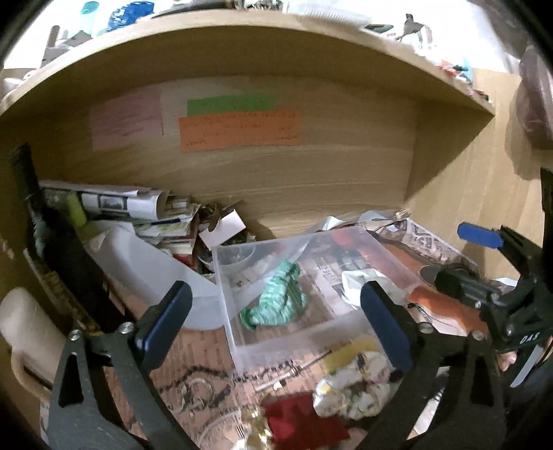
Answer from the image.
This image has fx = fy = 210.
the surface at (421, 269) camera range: 35.5 cm.
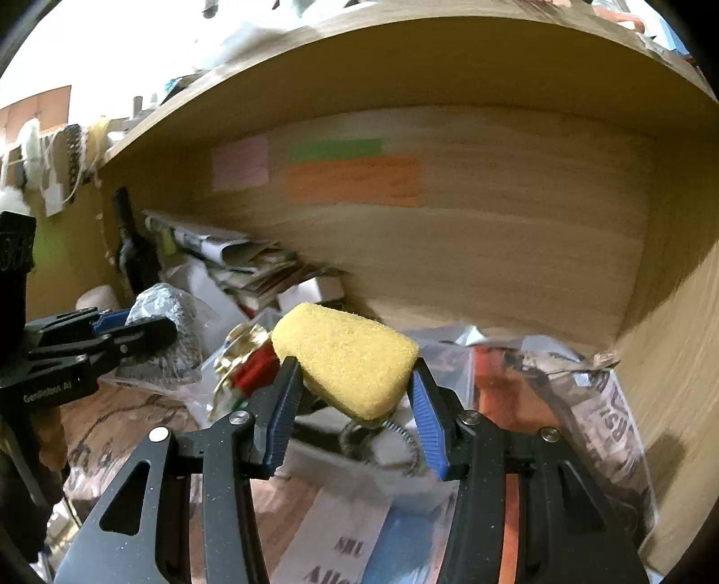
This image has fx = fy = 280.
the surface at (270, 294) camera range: 39.0 cm.
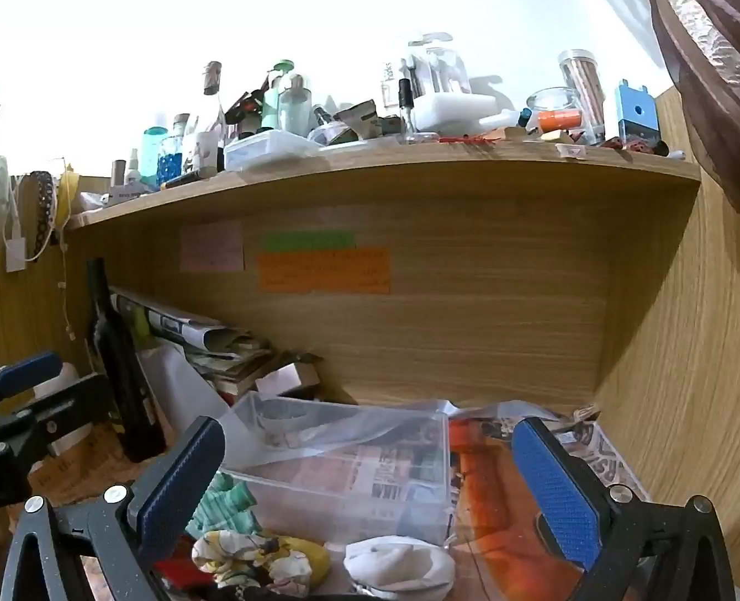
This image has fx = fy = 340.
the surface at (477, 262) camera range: 43.7 cm.
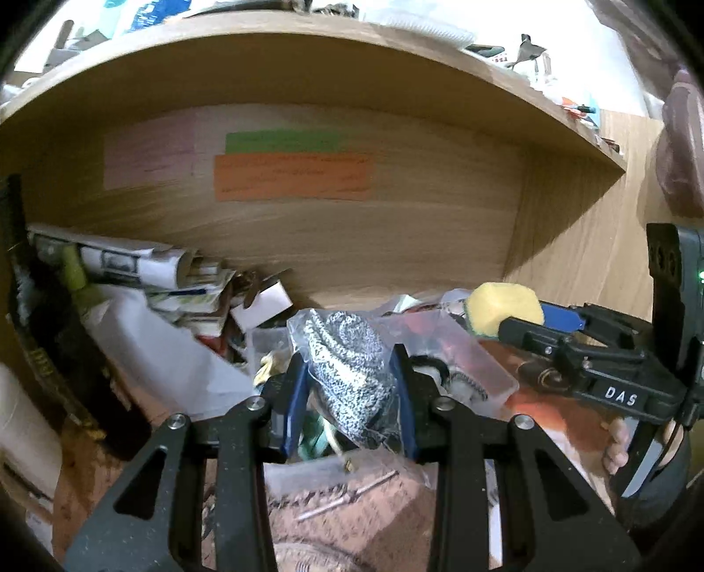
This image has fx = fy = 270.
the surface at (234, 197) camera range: 31.2 cm.
